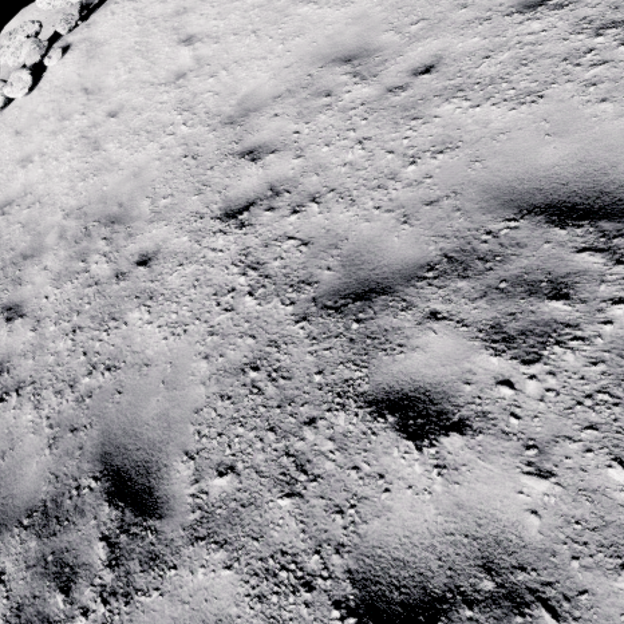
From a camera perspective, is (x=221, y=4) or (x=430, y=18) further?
(x=221, y=4)

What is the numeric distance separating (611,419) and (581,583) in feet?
2.64

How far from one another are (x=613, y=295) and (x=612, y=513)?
4.16 feet

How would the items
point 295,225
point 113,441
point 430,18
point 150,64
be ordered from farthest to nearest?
point 150,64, point 430,18, point 295,225, point 113,441

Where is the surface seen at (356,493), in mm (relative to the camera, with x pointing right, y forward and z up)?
(271, 2742, -1109)

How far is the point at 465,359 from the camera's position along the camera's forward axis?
2909 millimetres

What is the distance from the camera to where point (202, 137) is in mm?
6437

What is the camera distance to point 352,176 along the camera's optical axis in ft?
14.9

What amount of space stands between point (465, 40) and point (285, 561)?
18.0 ft

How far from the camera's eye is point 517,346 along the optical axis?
2805 mm

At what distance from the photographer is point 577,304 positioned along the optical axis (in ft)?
9.11

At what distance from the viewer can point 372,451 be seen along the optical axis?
2840 mm

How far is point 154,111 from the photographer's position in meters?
7.30

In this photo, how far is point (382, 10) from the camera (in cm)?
608

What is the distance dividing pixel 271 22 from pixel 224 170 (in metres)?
3.52

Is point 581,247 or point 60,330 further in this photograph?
point 60,330

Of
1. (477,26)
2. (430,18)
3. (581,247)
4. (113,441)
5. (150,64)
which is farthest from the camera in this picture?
(150,64)

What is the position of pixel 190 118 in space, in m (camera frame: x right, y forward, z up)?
(-2.02, 6.84, 3.22)

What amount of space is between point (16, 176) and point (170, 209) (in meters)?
4.95

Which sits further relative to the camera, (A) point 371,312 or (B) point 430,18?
(B) point 430,18

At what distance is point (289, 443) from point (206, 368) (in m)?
1.23

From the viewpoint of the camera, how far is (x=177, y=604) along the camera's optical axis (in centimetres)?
286

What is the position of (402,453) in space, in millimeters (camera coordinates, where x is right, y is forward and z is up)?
(557, 2755, -868)
